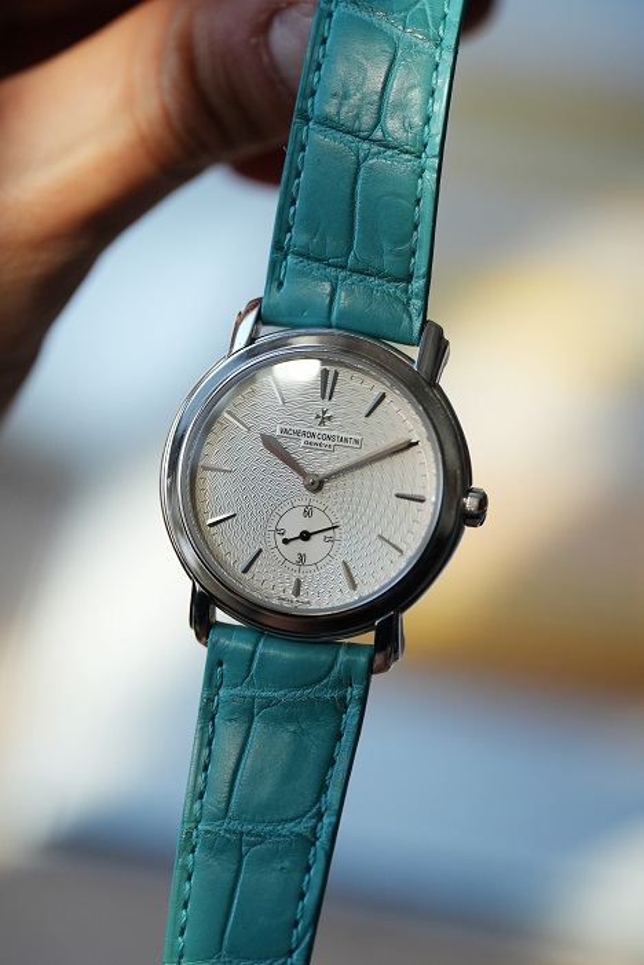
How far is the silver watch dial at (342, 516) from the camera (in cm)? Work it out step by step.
Edge pixels: (318, 336), (318, 621)
Physical size ≈ 3.2 cm
Size in the image = 621 - 336 = 285 px
Focal length ≈ 2800 px
Depth = focal length × physical size / size in the image = 2800 × 3.2 / 285 = 31.4 cm
